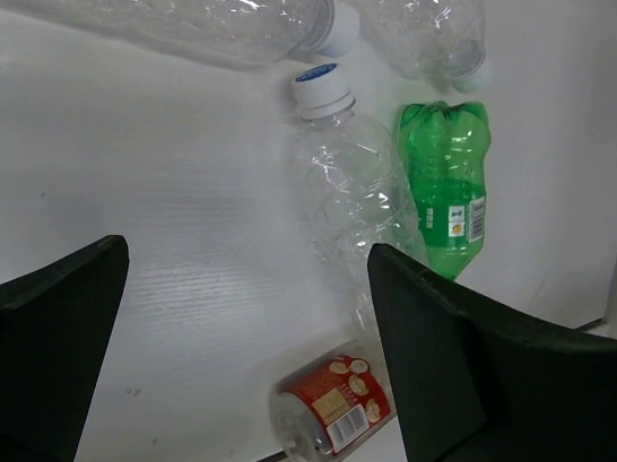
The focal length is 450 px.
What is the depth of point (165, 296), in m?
0.25
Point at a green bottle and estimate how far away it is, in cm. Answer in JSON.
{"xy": [445, 139], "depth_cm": 30.0}
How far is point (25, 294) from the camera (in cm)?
9.2
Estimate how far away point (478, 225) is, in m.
0.31
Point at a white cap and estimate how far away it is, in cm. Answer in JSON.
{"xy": [322, 90], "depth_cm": 23.5}
